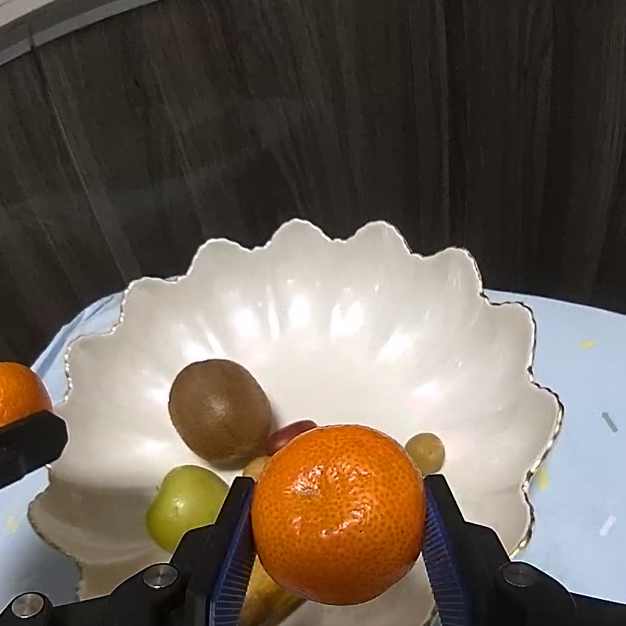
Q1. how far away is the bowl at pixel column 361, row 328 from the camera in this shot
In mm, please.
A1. 313 mm

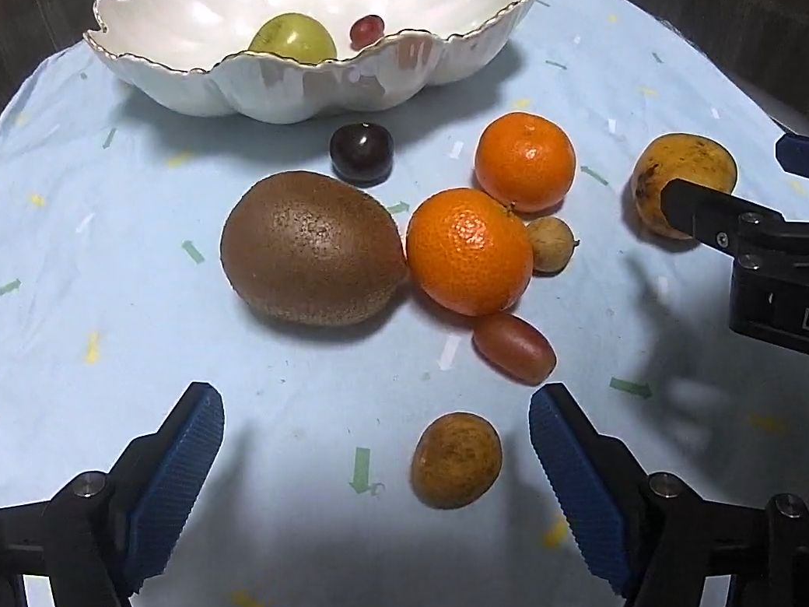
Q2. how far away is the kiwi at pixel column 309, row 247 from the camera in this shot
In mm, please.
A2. 141 mm

